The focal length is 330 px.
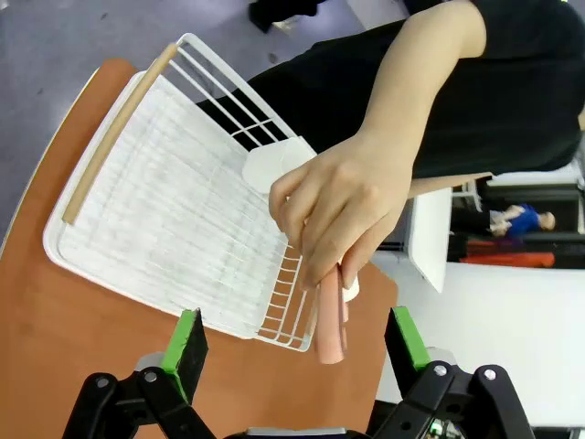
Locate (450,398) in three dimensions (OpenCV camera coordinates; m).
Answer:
(0.051, 0.056, 0.088)

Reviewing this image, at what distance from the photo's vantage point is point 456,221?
3.45 metres

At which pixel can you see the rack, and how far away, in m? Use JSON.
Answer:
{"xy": [155, 210], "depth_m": 0.467}

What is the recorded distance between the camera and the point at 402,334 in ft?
0.40

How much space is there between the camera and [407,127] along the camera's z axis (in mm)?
275

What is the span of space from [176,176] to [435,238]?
140.0 centimetres

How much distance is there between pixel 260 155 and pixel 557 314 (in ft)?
5.89

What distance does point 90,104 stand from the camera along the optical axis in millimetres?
381

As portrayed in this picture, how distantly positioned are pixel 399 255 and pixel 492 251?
72.87 inches

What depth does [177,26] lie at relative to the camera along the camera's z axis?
4.403 feet

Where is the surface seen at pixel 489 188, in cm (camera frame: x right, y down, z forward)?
(306.3, -55.4, 450.8)

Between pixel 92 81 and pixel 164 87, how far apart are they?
0.12 metres

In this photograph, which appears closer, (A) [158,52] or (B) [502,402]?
(B) [502,402]

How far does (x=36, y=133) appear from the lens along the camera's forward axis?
89.8 cm

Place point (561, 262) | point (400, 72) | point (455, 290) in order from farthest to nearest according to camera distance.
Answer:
point (561, 262) → point (455, 290) → point (400, 72)

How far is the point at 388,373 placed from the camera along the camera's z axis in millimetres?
1723

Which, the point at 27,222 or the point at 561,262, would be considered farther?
the point at 561,262

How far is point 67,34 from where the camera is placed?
937mm
